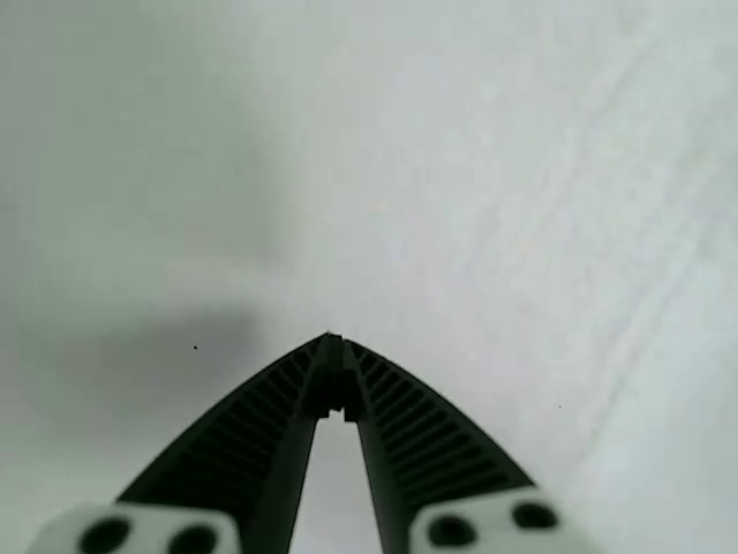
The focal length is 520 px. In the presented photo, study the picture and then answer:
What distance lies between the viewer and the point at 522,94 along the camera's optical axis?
0.13m

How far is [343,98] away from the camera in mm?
125

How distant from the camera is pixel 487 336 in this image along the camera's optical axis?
0.16 meters

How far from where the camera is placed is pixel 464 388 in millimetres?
168

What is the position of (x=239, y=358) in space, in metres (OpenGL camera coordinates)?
(-0.036, -0.027, -0.161)

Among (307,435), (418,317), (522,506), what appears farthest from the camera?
(418,317)

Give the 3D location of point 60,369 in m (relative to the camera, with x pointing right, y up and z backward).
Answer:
(-0.091, -0.030, -0.161)

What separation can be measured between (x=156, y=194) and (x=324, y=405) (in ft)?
0.23

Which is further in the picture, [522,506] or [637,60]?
[637,60]

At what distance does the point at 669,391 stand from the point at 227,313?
0.469 ft

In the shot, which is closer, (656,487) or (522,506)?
(522,506)

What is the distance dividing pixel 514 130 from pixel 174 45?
0.271 ft

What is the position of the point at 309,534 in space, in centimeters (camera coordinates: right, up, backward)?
(-1.7, -9.8, -19.5)

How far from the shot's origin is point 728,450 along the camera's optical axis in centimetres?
18.4

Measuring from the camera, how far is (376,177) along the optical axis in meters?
0.14

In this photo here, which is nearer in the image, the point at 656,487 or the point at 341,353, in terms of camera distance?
the point at 341,353

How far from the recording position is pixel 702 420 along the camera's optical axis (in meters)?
0.18

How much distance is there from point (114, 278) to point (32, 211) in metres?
0.03

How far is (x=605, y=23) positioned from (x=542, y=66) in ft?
0.05

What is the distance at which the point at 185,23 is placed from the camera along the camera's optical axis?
116 millimetres

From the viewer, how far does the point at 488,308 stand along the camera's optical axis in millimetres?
155

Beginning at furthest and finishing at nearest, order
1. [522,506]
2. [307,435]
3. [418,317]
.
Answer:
1. [418,317]
2. [307,435]
3. [522,506]
